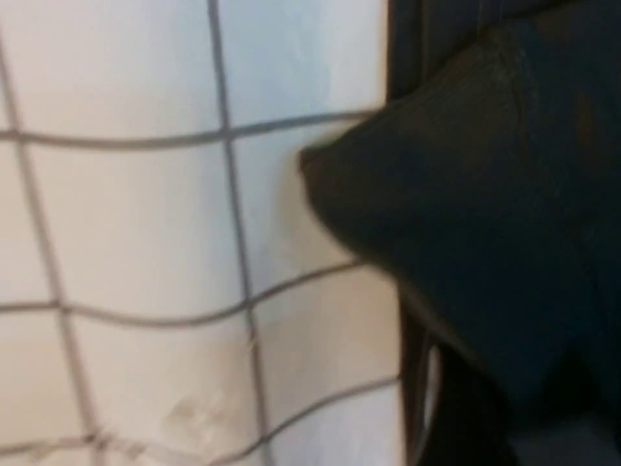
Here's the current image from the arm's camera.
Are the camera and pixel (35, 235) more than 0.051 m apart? yes
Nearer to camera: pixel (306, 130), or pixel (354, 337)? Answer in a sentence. Between pixel (306, 130) and pixel (354, 337), the one closer to the camera is pixel (306, 130).
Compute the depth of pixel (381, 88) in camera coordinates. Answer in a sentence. The z-distance from the camera to pixel (381, 88) is 0.131 m.
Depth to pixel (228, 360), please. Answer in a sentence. In camera coordinates, pixel (228, 360) has a depth of 0.145 m.
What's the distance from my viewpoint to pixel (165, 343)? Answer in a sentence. The z-distance from the camera to pixel (165, 343) is 0.139 m.
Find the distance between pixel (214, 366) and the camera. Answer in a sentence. The distance from the camera to pixel (214, 366) comes out to 0.145 m.
